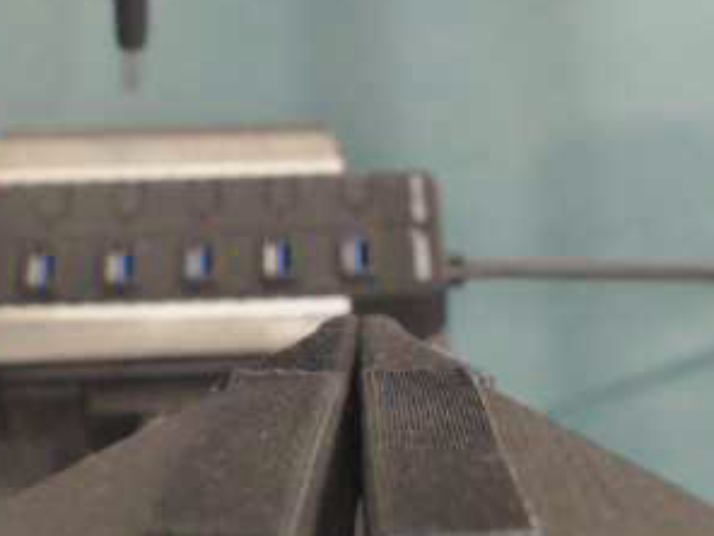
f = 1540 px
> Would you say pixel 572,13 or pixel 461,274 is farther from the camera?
pixel 572,13
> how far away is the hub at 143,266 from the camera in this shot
412mm
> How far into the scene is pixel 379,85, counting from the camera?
531mm
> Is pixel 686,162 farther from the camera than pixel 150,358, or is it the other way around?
pixel 686,162
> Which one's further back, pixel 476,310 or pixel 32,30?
pixel 32,30
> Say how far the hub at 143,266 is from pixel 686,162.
194mm
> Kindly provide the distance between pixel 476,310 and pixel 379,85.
105mm
